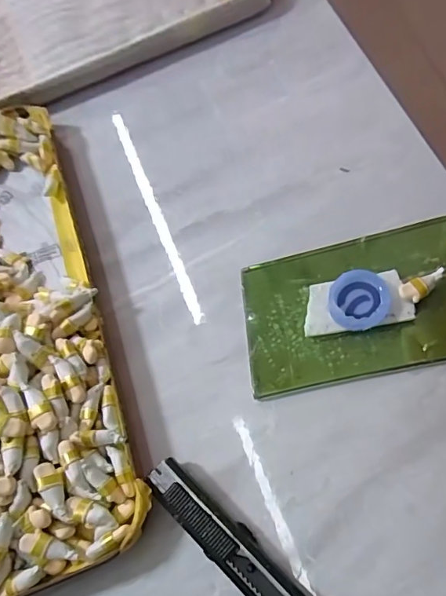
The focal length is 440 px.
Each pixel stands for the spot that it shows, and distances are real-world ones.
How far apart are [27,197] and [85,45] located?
105 millimetres

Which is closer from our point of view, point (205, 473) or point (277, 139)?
point (205, 473)

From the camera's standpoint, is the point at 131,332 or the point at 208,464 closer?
the point at 208,464

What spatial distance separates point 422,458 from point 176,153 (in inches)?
8.10

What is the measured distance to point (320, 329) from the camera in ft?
0.63

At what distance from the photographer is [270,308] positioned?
20.4 cm

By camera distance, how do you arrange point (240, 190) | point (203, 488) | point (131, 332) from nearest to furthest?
point (203, 488)
point (131, 332)
point (240, 190)

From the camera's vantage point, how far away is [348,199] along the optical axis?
0.750 ft

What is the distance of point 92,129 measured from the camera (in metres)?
0.30

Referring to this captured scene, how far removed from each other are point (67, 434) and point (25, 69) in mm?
235

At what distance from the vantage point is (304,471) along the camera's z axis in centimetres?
16.9

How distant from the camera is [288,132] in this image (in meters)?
0.26

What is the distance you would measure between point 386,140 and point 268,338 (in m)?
0.12

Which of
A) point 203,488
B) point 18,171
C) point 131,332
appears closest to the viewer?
point 203,488

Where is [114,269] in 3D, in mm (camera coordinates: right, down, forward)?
(-49, -7, 244)

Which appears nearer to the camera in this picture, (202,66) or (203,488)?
(203,488)

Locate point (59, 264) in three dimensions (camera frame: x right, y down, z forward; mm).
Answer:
(-76, -9, 249)

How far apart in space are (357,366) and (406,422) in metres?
0.03

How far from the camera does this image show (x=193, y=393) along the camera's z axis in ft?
0.66

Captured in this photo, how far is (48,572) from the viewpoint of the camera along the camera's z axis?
0.17 metres

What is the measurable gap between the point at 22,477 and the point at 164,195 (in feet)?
0.50

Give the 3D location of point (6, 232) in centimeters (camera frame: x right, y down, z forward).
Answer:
(-10.6, -2.5, 26.9)

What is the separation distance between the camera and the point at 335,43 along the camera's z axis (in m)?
0.28
